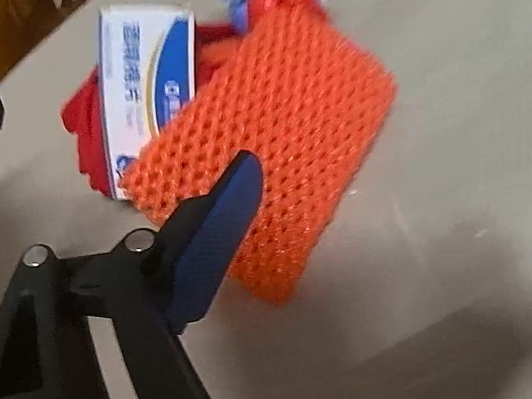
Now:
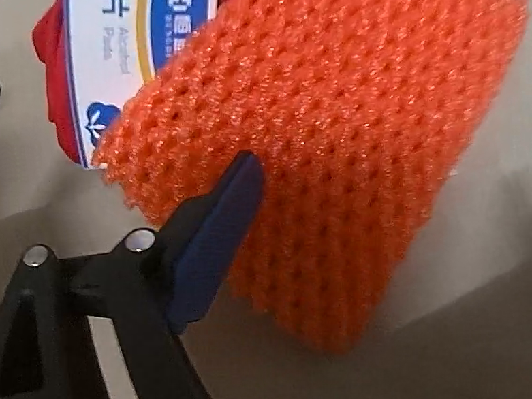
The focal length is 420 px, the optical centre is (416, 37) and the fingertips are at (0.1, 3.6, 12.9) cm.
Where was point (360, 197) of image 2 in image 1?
[289, 202]
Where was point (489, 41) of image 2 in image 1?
[366, 104]
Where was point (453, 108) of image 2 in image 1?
[343, 146]
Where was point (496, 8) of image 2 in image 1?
[370, 83]
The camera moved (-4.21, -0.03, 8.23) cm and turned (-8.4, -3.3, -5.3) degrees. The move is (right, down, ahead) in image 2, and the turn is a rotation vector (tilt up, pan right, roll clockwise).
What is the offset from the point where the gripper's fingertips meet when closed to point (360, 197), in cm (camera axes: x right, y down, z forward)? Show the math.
Same point in image 1: (289, 202)
Lens distortion: too large to triangulate
Estimated depth ≈ 11.5 cm
Right of the camera ≈ -1.6 cm
Down from the camera ≈ 4.6 cm
Offset = (right, down, depth) - fingertips = (-1.6, 4.6, 11.5) - (0.1, 3.6, 12.9) = (-1.7, 1.0, -1.4) cm
Between the fingers? yes
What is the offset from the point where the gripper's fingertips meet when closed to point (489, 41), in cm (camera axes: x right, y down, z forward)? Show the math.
Same point in image 1: (366, 104)
Lens distortion: small
With the camera's turn undone = (366, 104) rotated by (8.4, 3.3, 5.3) degrees = (388, 38)
Parallax in x = 388 - 489 = -101 px
Pixels from centre = 388 - 416 = -28 px
Depth = (focal length × move right - pixels from centre × move ahead) / parallax = (420 × (-4.21) - (-28) × 8.23) / (-101) = (-1768.2 - (-230.44)) / (-101) = -1537.76 / (-101) = 15.2 cm
Right of the camera = (x - centre x) × depth / focal length = (489 - 416) × 15.2 / 420 = 2.6 cm
Down from the camera = (y - centre y) × depth / focal length = (41 - 37) × 15.2 / 420 = 0.1 cm
Offset = (right, down, depth) - fingertips = (2.6, 0.1, 15.2) - (0.1, 3.6, 12.9) = (2.5, -3.5, 2.3) cm
Between the fingers? no
